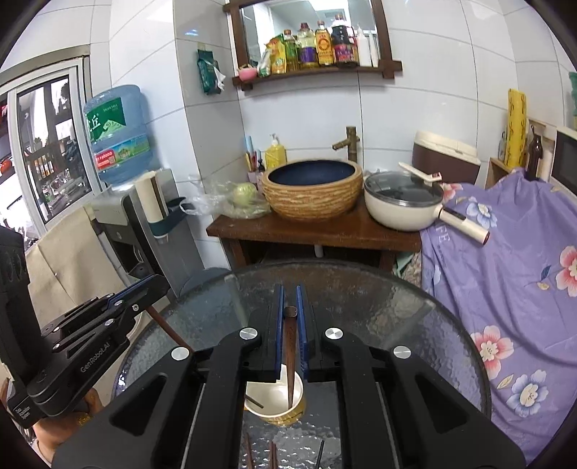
Input: Which is closer to the camera if you compare the cup at x=285, y=417 and the point at x=141, y=93?
Output: the cup at x=285, y=417
Input: How far does the camera sit from the point at x=133, y=274? Roughly is fine. Spell it out.
Output: eighty-nine centimetres
Input: Compute the norm of the vector from the point at x=278, y=228 to the cup at x=285, y=417. Roughly is fine. Spell it out.
Output: sixty-two centimetres
